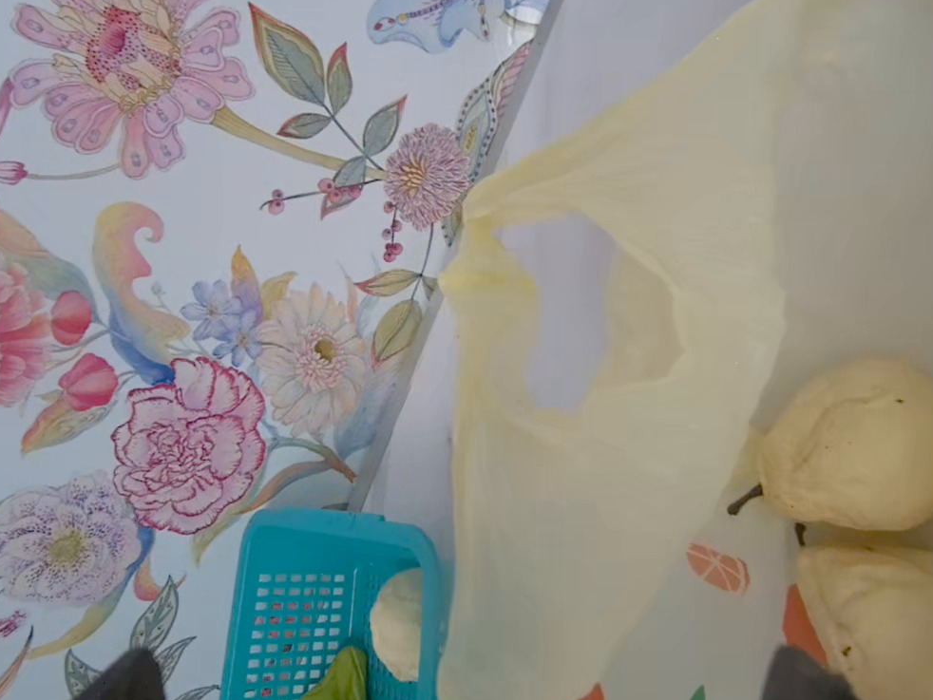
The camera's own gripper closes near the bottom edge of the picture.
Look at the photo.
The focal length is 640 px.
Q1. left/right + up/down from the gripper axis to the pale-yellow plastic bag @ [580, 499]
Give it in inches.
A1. It's 1.2 inches to the right and 1.0 inches down in the gripper's frame.

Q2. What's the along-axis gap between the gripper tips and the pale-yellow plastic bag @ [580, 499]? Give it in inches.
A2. About 2.7 inches along the axis.

